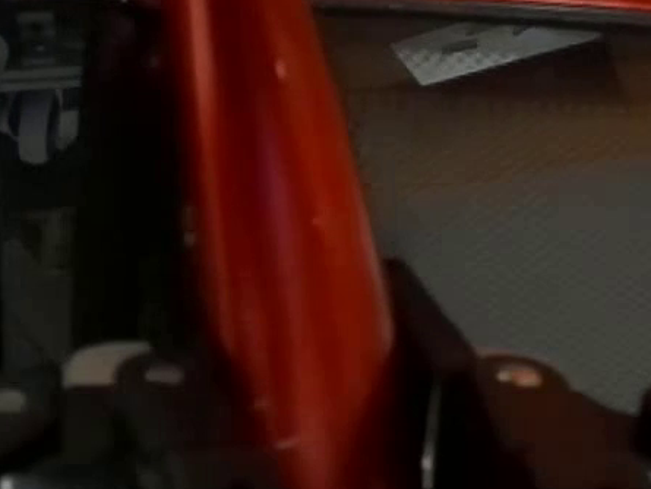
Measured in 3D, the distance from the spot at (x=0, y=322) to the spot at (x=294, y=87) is 6 centimetres.
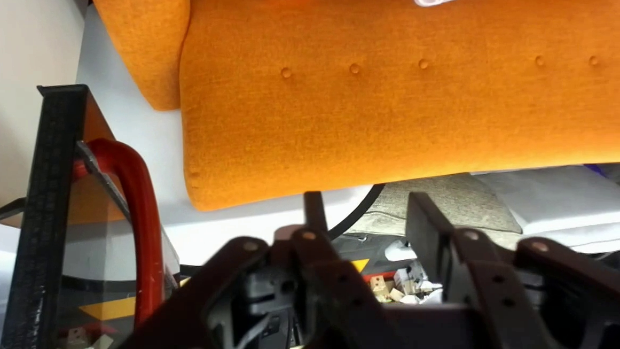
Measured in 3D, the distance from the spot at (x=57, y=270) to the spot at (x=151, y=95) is 89 centimetres.
